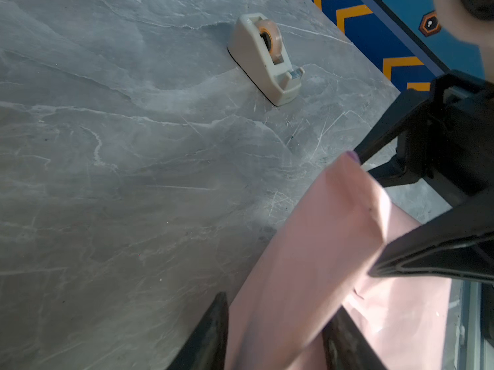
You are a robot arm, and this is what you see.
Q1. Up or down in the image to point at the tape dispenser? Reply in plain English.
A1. From the wrist cam's viewpoint, getting the tool on the tape dispenser means going up.

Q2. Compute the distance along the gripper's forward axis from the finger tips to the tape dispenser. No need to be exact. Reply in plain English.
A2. The tape dispenser lies ahead of the gripper tips, along the gripper axis, by 28 cm.

